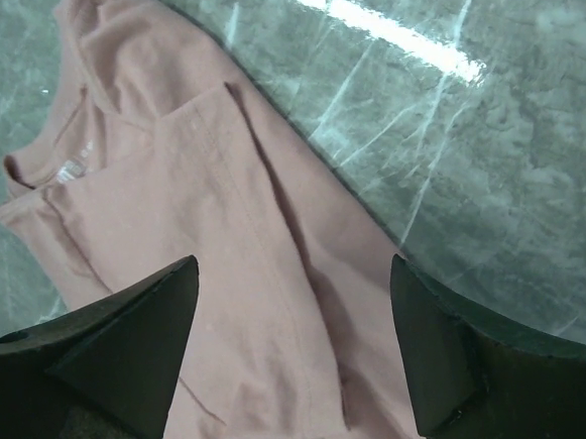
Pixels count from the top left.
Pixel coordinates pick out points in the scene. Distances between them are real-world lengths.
Input: distance from the spot at pixel [286, 409] to the spot at pixel [136, 243]? Answer in a sentence.
Output: The vector from the spot at pixel [286, 409] to the spot at pixel [136, 243] has a length of 134 mm.
Input: distance from the spot at pixel [167, 267] to the spot at pixel [225, 176]? Answer in a sentence.
Output: The vector from the spot at pixel [167, 267] to the spot at pixel [225, 176] has a length of 72 mm.
Input: distance from the spot at pixel [178, 419] to the spot at pixel [466, 134]? Answer in a sentence.
Output: The vector from the spot at pixel [178, 419] to the spot at pixel [466, 134] has a length of 268 mm.
Input: What distance separates the spot at pixel [136, 243] from the camera? Answer in a sentence.
Output: Seen from the camera, the spot at pixel [136, 243] lies at a depth of 251 mm.
Input: If you measured from the camera, would the spot at pixel [286, 409] or the spot at pixel [167, 267] be closer? Answer in a sentence.
Output: Comparing how far the spot at pixel [286, 409] and the spot at pixel [167, 267] are from the camera, the nearer is the spot at pixel [167, 267].
Input: Which is closest to the camera between the spot at pixel [225, 176] and the spot at pixel [178, 419]? Answer in a sentence.
Output: Of the spot at pixel [178, 419] and the spot at pixel [225, 176], the one nearer the lens is the spot at pixel [225, 176].
Input: Next: the spot at pixel [66, 231] or the spot at pixel [466, 134], which is closer to the camera? Answer in a sentence.
Output: From the camera's viewpoint, the closer of the spot at pixel [66, 231] and the spot at pixel [466, 134] is the spot at pixel [466, 134].
